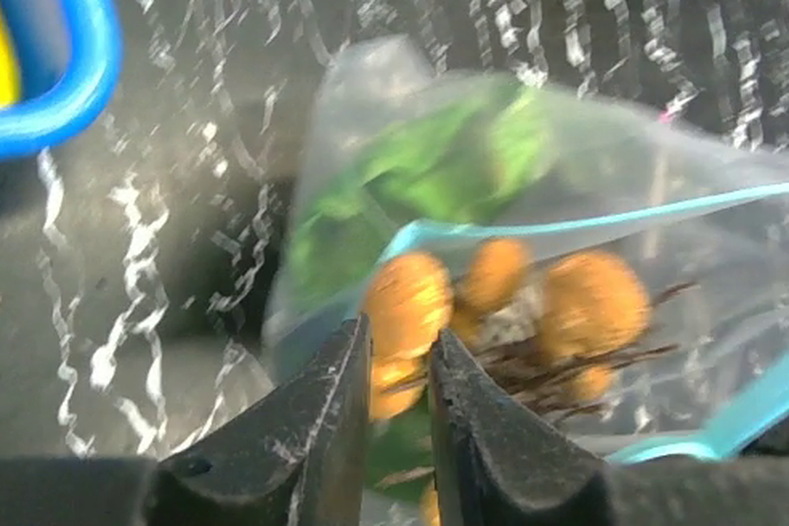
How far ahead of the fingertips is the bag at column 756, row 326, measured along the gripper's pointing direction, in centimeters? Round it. 4 centimeters along the approach axis.
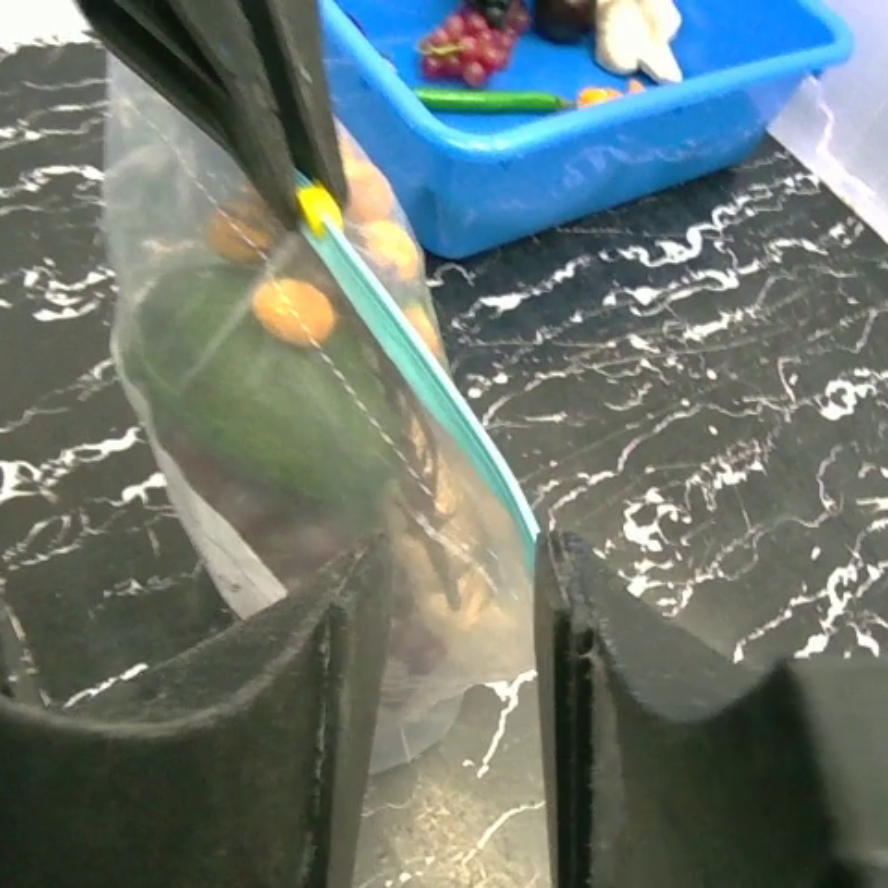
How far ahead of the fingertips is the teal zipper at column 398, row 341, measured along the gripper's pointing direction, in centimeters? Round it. 7 centimeters along the approach axis.
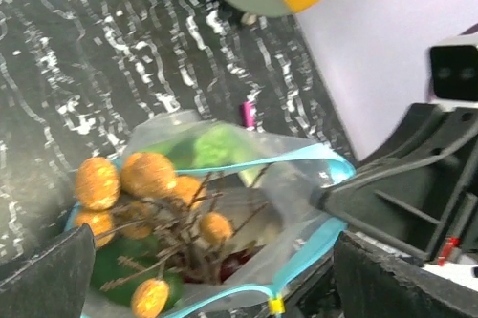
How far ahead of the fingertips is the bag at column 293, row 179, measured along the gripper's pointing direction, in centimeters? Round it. 7 centimeters along the approach axis.
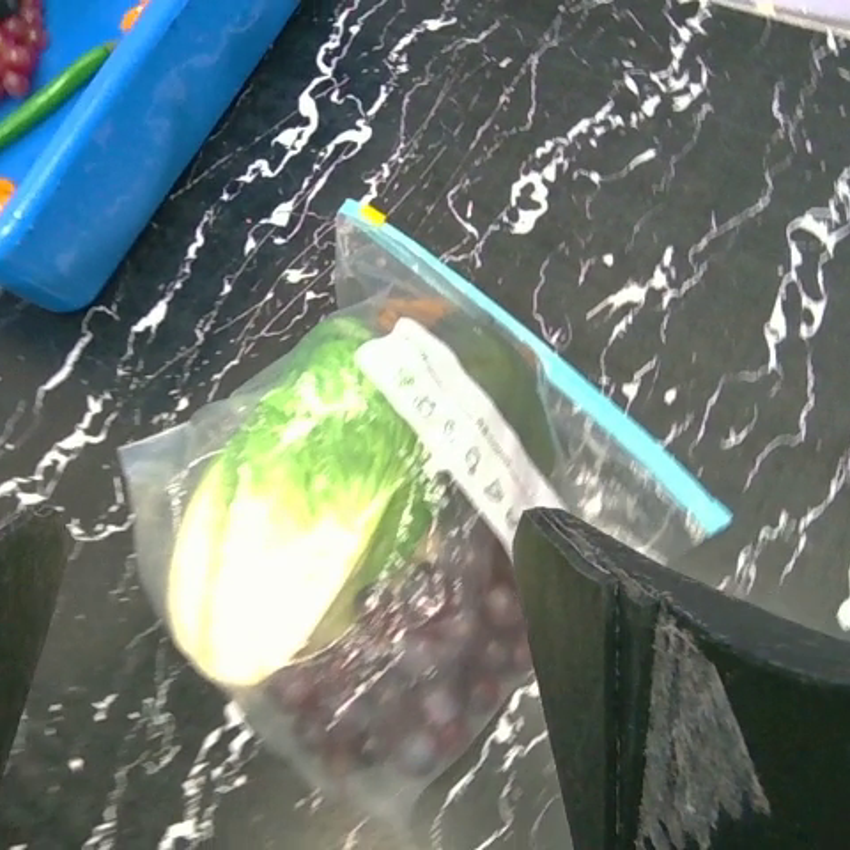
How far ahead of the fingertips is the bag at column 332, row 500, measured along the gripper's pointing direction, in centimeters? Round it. 11 centimeters along the approach axis.
